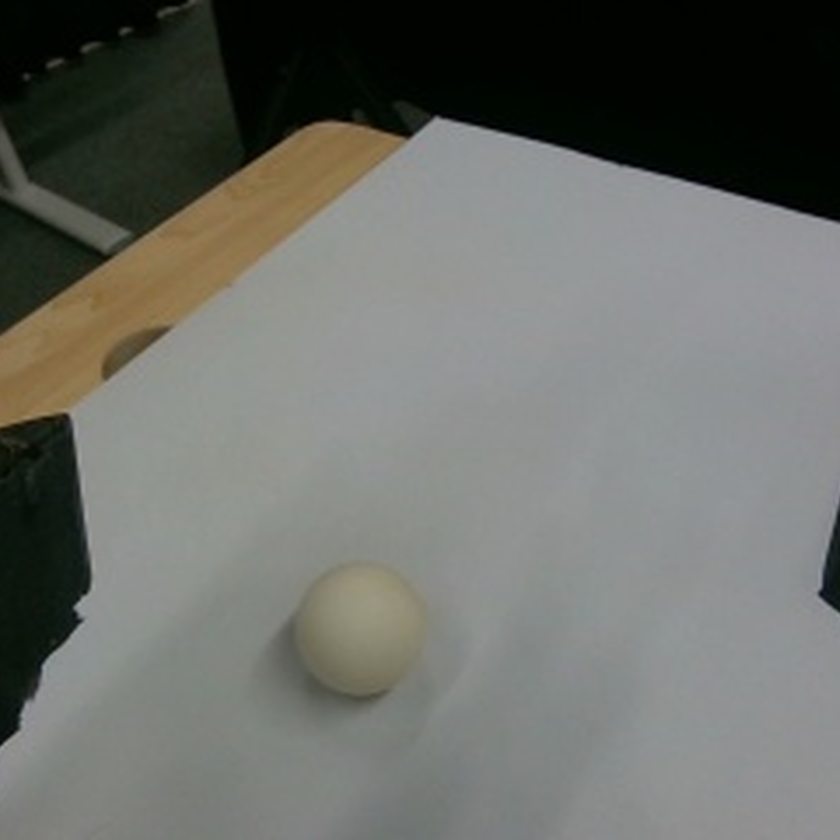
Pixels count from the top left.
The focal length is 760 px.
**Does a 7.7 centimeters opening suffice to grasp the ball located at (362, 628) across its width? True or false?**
True

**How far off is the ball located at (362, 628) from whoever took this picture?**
Around 21.8 centimeters

